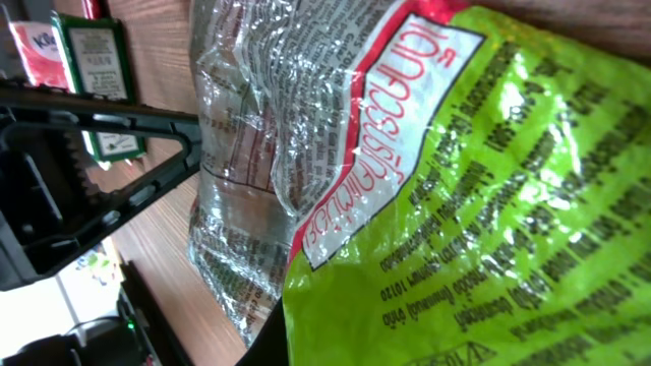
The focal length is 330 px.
If you measured from the camera, how much farther would the point at <227, 63> be than the point at <455, 311>?

2.0in

Please estimate how far the point at <406, 34> lies from the point at <371, 327>.

2.2in

Between the point at <41, 151> and the point at <406, 34>, what's closest to the camera?

the point at <406, 34>

